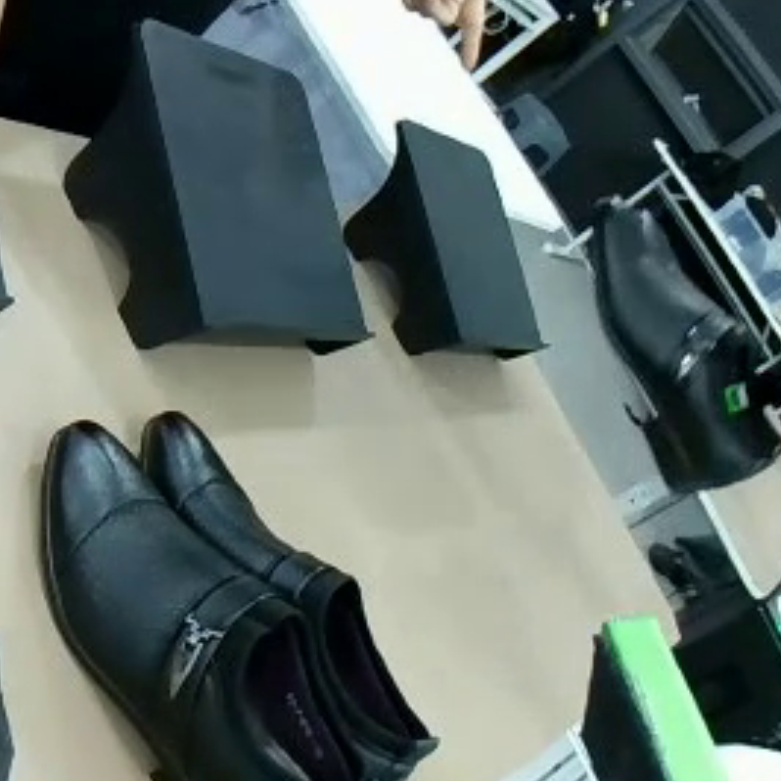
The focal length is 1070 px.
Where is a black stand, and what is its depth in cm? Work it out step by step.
Position in the image: (433, 224)
Endpoints: (396, 135), (465, 350)
Size in pixels = √((465 − 396)² + (350 − 135)²) = 226 px
Physical size ≈ 23.5 cm
Depth = focal length × physical size ÷ size in pixels = 1070 × 23.5 ÷ 226 = 111.3 cm
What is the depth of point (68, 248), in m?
0.752
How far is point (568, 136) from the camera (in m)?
5.123
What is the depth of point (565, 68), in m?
5.021
